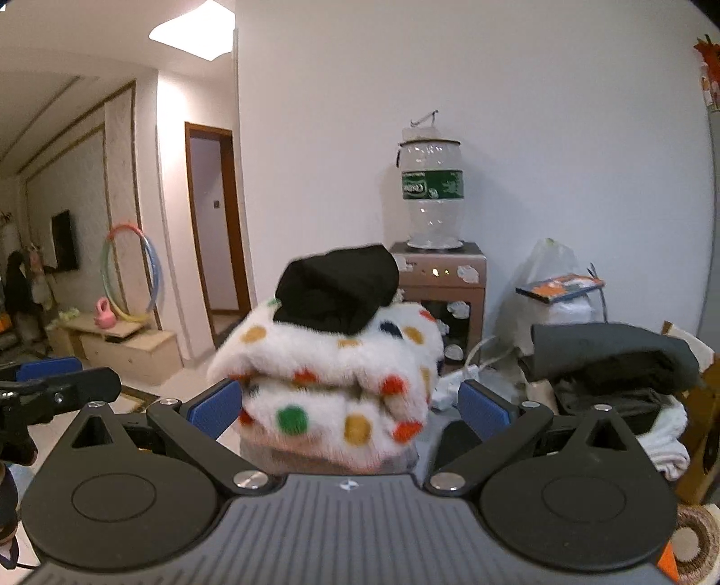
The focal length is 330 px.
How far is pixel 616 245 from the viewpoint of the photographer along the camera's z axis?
817 millimetres

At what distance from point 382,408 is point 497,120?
0.887 m

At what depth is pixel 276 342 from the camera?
38.8cm

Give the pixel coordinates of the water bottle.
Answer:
(432, 194)

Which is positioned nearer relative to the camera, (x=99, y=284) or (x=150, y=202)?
(x=150, y=202)

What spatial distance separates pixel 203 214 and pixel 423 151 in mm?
2599

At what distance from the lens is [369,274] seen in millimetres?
435

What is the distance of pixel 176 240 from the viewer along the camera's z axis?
238.4cm

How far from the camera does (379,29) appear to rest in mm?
815

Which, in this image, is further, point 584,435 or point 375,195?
point 375,195

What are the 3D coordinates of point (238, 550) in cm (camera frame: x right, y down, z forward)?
(-1.7, 3.7, 3.8)

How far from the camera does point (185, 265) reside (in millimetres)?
2494

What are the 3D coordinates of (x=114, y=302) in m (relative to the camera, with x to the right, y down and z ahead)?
(-2.182, 0.001, 2.508)

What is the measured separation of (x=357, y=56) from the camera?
0.870 m

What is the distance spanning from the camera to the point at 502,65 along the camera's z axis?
74.8cm

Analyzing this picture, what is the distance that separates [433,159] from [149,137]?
245.9cm

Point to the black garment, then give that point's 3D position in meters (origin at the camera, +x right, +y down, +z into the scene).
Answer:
(340, 288), at (-0.014, -0.017, 0.401)

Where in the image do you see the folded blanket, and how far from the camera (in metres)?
(335,396), 0.385 metres

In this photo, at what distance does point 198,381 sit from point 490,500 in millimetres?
2775
